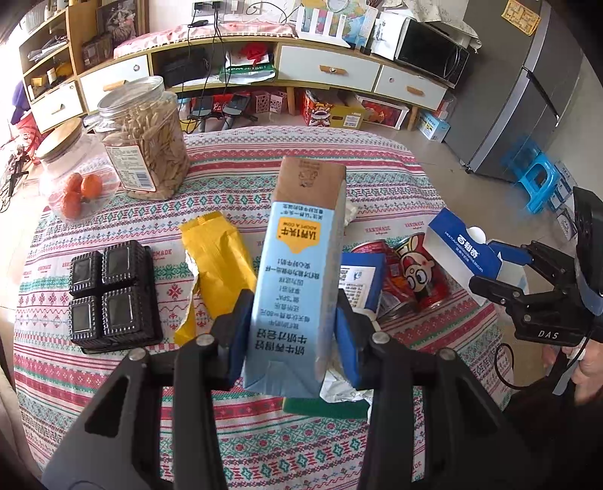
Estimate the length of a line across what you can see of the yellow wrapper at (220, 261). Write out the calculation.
Real span ≈ 5.2 cm
Edges: (198, 271), (247, 251)
Apparent span = √((247 − 198)² + (271 − 251)²) = 53 px
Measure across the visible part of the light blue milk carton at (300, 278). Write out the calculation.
Real span ≈ 3.6 cm
Edges: (259, 272), (337, 284)
Apparent span = √((337 − 259)² + (284 − 272)²) = 79 px
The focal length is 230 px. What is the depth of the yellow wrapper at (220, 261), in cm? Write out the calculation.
Depth = focal length × real span / apparent span = 230 × 5.2 / 53 = 22.6 cm
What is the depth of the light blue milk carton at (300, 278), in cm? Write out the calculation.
Depth = focal length × real span / apparent span = 230 × 3.6 / 79 = 10.5 cm
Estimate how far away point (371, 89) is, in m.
0.930
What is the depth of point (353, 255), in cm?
20.3
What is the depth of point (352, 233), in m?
0.292
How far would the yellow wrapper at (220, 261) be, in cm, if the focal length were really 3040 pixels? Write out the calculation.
Depth = focal length × real span / apparent span = 3040 × 5.2 / 53 = 298.3 cm
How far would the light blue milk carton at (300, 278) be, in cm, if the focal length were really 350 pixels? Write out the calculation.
Depth = focal length × real span / apparent span = 350 × 3.6 / 79 = 15.9 cm
